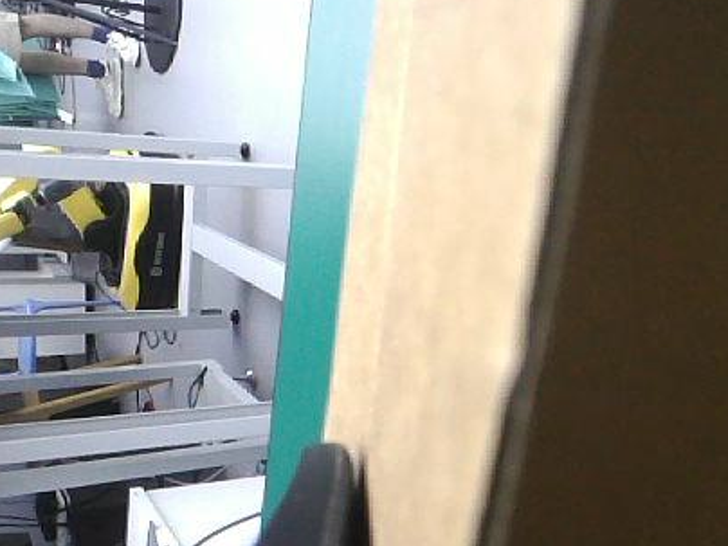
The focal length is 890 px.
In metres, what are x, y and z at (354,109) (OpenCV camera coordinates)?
(-0.006, -0.097, 0.525)

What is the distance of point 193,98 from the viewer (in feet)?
10.74

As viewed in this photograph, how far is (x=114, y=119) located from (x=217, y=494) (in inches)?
116.57

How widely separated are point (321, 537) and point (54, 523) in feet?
12.09

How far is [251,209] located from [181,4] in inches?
43.42

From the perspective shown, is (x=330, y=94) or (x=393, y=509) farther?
(x=330, y=94)

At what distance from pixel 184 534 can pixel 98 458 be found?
0.50 metres

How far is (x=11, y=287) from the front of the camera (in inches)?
136.45

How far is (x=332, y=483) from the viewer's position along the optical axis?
10.2 centimetres

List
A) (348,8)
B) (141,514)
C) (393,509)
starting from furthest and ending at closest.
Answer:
(141,514), (348,8), (393,509)

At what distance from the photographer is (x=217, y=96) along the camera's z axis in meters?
3.06

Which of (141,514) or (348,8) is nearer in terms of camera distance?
(348,8)

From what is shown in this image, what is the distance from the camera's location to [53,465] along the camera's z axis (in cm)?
199.2

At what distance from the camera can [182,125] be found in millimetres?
3401

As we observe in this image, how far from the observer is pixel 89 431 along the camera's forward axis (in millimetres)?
1873

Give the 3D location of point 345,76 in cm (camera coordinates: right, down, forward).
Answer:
(-1.1, -11.9, 53.7)

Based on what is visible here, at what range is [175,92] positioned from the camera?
347.6cm

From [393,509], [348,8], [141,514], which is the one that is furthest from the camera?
[141,514]

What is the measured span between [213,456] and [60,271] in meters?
1.79

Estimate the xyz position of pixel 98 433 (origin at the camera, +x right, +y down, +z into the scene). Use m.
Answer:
(-0.559, 0.338, 1.881)

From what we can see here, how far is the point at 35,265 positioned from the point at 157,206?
75.2cm

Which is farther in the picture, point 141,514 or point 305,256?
point 141,514

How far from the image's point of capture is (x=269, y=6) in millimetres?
2659
